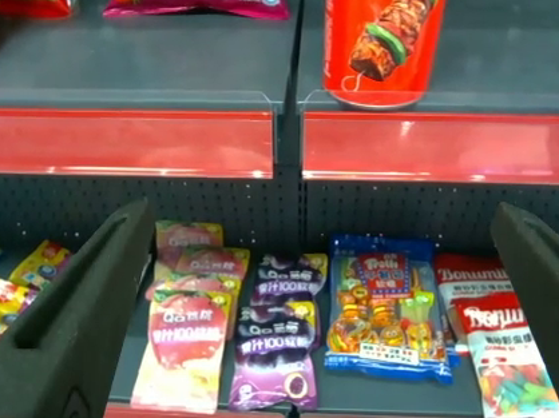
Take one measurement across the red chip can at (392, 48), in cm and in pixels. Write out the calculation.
True size ≈ 6.1 cm
Edges: (325, 48), (435, 48)
Size in the image = 435 - 325 = 110 px
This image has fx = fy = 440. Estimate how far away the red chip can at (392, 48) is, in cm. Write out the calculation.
Depth = focal length * true size / size in the image = 440 * 6.1 / 110 = 24.4 cm
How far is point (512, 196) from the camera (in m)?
0.660
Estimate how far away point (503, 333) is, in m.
0.574
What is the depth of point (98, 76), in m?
0.293
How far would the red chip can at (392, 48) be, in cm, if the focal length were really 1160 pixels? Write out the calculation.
Depth = focal length * true size / size in the image = 1160 * 6.1 / 110 = 64.3 cm
